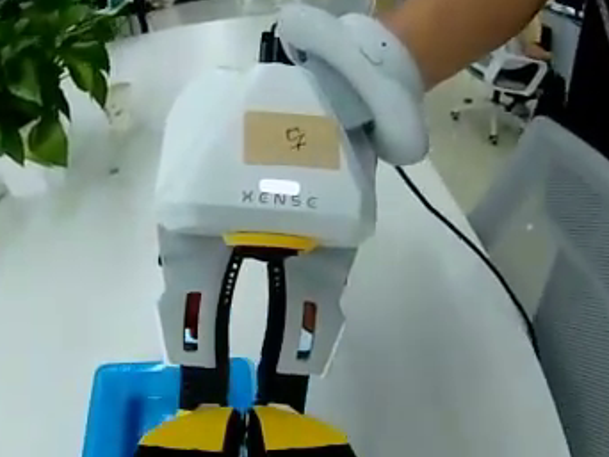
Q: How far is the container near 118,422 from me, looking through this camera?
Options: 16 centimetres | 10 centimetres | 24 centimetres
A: 24 centimetres
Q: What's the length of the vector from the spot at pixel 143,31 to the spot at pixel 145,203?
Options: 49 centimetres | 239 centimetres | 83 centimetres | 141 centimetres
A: 141 centimetres
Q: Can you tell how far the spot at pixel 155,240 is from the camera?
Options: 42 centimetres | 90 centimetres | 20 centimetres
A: 42 centimetres
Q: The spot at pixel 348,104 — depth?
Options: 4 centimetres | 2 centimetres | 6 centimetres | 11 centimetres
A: 11 centimetres
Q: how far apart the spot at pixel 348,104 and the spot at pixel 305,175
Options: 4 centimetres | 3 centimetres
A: 3 centimetres
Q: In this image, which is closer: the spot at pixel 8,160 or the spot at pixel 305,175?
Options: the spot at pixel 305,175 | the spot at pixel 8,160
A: the spot at pixel 305,175
